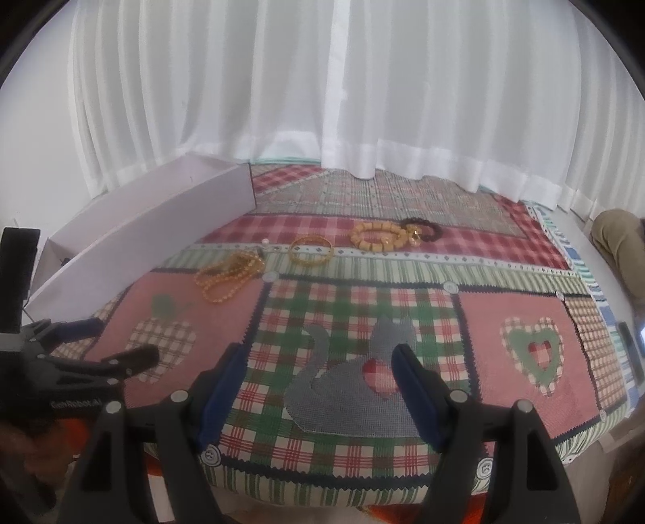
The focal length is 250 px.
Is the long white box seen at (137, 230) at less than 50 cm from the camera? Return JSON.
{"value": true}

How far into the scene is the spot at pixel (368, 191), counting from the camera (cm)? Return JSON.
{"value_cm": 52.5}

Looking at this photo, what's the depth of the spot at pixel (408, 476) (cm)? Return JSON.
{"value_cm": 14.7}

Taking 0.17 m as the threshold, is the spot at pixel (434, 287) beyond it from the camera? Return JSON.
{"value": true}

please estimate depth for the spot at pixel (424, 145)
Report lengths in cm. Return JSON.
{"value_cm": 51.6}

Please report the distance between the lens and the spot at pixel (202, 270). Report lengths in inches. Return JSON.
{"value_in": 13.6}

